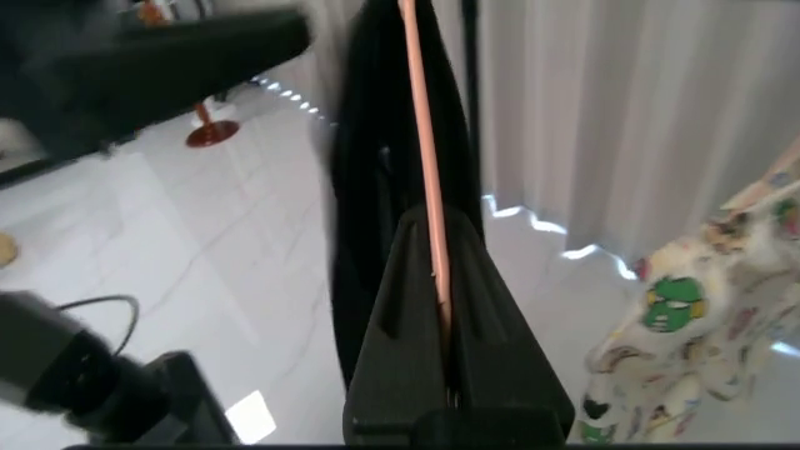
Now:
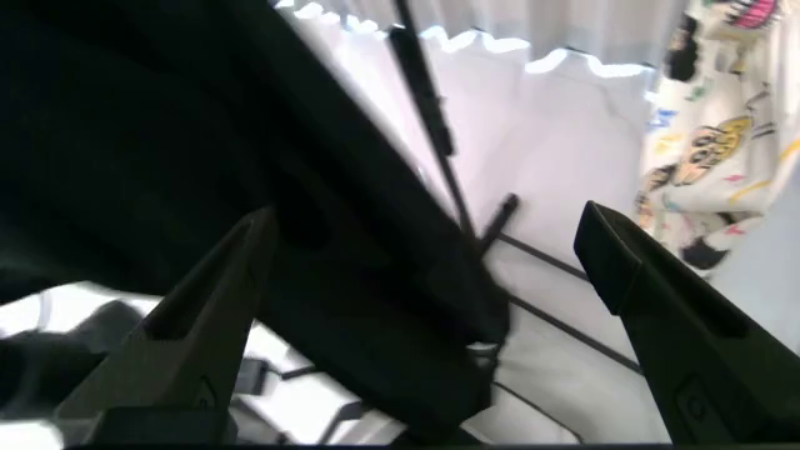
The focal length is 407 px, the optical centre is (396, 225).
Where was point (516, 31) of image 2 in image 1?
[558, 219]
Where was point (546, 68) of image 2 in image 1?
[578, 256]
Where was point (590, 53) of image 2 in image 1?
[618, 256]
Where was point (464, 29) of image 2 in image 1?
[515, 204]
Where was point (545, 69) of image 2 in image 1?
[576, 257]
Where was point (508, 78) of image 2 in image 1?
[542, 255]
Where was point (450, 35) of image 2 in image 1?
[502, 206]
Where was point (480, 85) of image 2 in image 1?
[516, 254]
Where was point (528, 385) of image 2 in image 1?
out of view
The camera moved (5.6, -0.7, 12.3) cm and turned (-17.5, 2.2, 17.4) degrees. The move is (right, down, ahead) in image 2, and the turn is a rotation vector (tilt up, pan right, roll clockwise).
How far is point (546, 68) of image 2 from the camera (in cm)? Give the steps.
In image 1: (578, 256)
Lens distortion: small
Without the rotation = (578, 256) rotated by (17.5, -2.2, -17.4) degrees = (549, 76)
Disparity in y = 76 − 68 = 8 px, too small to triangulate
Depth by eye ≈ 138.5 cm
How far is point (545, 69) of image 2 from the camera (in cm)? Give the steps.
In image 1: (576, 257)
Lens distortion: small
Without the rotation = (576, 257) rotated by (17.5, -2.2, -17.4) degrees = (547, 78)
Disparity in y = 78 − 69 = 9 px, too small to triangulate
Depth by eye ≈ 138.5 cm
